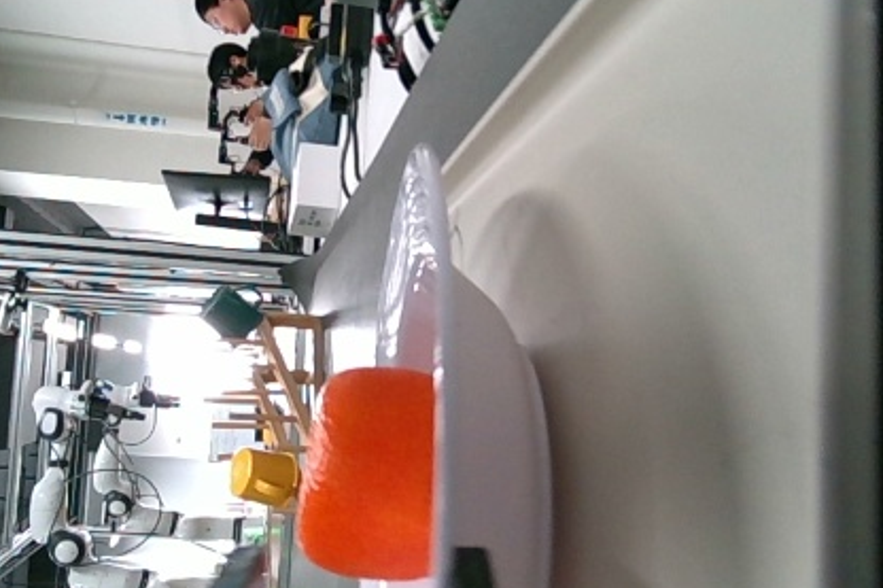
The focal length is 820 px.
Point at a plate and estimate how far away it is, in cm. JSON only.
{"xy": [476, 440], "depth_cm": 17.4}
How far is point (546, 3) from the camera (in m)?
0.271
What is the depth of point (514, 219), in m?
0.273
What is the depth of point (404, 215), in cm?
27.3
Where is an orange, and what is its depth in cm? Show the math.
Location: (366, 472)
Endpoints: (365, 368), (365, 578)
Apparent size = 578 - 368 = 210 px
True size ≈ 6.2 cm
Distance = focal length × true size / apparent size = 820 × 6.2 / 210 = 24.2 cm
